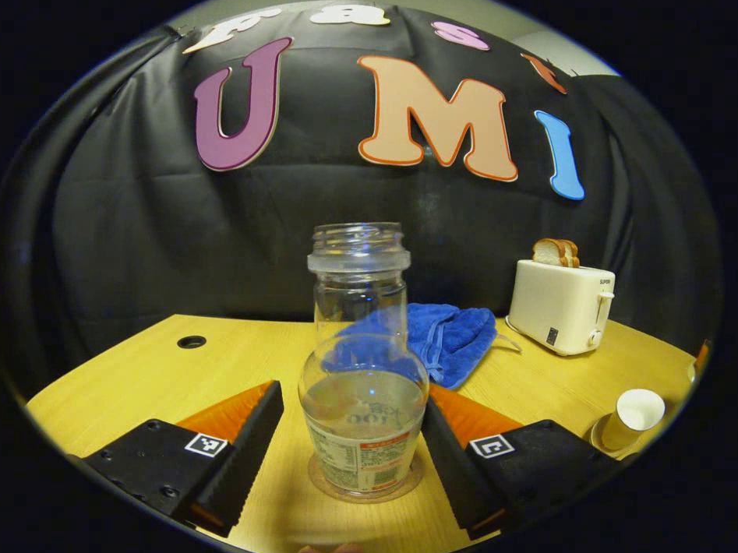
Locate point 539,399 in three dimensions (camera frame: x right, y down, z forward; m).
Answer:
(0.205, 0.161, 0.207)

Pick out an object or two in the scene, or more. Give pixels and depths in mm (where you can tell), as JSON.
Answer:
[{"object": "clear water bottle", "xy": [363, 416]}, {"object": "round transparent coaster", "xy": [397, 487]}, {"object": "tabletop", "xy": [192, 342], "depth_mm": 324}]

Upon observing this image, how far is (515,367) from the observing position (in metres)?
0.294

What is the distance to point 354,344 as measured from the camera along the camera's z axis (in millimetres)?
96

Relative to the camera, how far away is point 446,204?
418 mm

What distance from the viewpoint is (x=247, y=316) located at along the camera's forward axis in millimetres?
438

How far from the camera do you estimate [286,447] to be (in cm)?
15.7

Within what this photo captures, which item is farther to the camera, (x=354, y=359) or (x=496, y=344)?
(x=496, y=344)

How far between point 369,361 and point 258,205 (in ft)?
1.237

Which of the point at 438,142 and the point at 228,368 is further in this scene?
the point at 438,142

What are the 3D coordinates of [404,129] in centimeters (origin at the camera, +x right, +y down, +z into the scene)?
(6.7, -29.4, 36.7)

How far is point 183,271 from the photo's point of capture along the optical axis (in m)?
0.382

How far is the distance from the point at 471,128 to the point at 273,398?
0.556 meters

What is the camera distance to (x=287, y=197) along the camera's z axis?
0.378 meters

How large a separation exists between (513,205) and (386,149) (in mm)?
287

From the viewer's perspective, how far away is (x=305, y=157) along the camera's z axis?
0.362m

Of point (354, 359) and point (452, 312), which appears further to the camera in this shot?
point (452, 312)

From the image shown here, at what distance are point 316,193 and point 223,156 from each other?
0.194 m
